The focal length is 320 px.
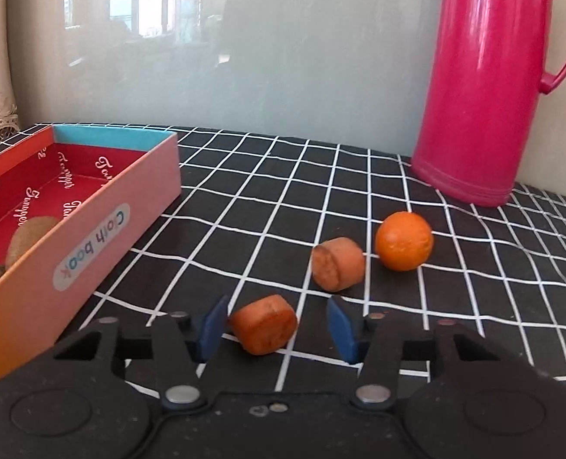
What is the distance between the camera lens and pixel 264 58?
390 millimetres

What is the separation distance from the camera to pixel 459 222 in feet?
0.88

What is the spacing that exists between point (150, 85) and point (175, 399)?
50.2cm

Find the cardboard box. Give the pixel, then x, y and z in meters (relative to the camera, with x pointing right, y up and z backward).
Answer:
(83, 252), at (-0.113, -0.013, -0.158)

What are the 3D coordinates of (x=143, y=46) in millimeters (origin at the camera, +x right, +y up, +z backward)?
(-214, 281, -407)

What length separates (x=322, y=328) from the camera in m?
0.17

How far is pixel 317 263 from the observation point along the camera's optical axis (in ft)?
0.62

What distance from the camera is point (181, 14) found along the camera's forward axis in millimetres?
372

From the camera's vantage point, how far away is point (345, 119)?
41.0cm

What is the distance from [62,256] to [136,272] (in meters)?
0.06

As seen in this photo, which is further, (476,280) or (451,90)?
(451,90)

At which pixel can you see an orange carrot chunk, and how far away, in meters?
[263,324], 0.140 meters

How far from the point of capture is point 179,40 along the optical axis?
1.292 ft

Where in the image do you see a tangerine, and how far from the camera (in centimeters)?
(404, 247), 19.3 centimeters

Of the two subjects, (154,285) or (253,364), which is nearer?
(253,364)

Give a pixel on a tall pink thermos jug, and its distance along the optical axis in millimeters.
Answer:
(491, 75), 238 millimeters

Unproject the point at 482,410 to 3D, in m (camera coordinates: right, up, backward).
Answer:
(0.038, -0.035, -0.046)

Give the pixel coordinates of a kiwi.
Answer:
(33, 237)

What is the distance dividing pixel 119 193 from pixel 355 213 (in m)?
0.18

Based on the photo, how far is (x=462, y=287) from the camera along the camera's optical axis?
199 millimetres

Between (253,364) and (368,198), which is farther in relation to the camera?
(368,198)

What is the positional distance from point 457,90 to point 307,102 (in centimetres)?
20.4
